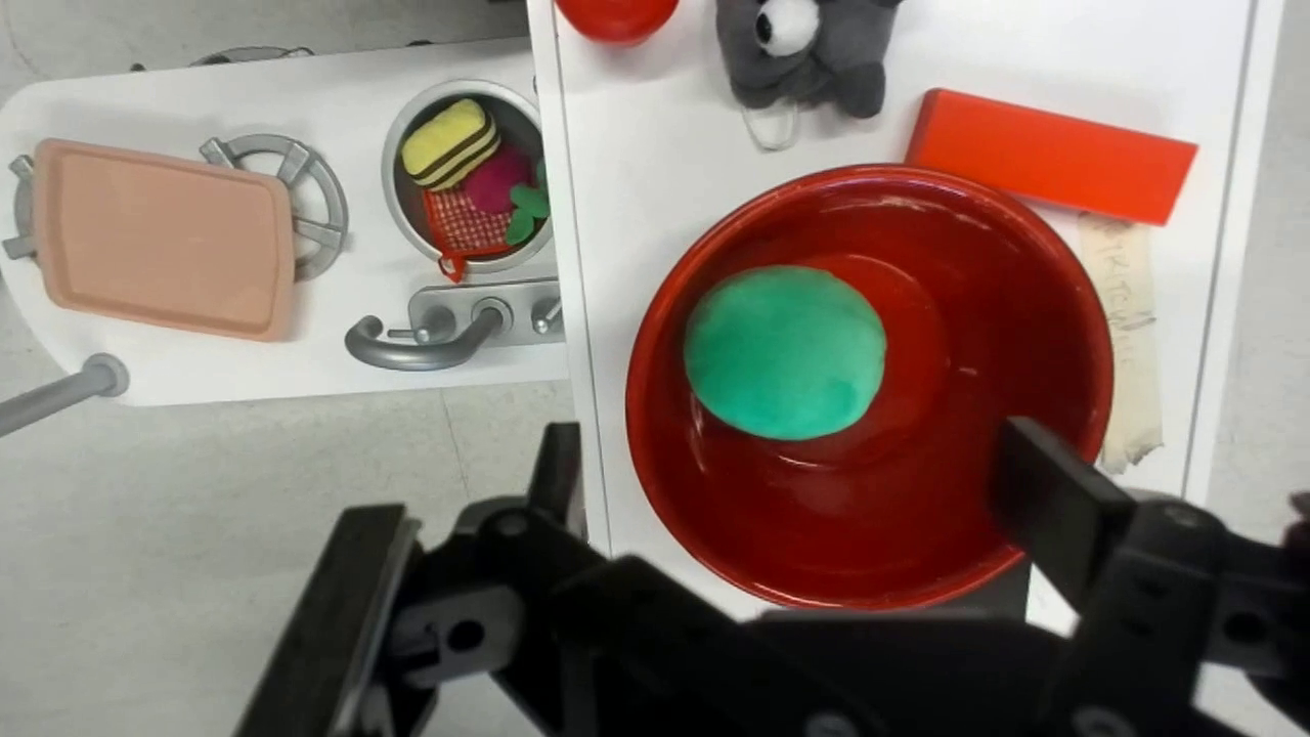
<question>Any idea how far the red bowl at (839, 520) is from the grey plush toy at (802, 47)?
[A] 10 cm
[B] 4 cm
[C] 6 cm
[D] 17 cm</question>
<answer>D</answer>
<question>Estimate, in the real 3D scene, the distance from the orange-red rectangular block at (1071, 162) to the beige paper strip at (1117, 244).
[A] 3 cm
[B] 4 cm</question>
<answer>B</answer>
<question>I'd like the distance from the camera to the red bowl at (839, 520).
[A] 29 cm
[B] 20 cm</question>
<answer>A</answer>
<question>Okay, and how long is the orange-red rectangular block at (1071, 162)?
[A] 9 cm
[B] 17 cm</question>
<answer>A</answer>
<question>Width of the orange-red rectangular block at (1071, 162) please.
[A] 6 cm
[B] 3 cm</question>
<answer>B</answer>
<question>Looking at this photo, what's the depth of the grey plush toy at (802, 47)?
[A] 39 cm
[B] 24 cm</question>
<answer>B</answer>
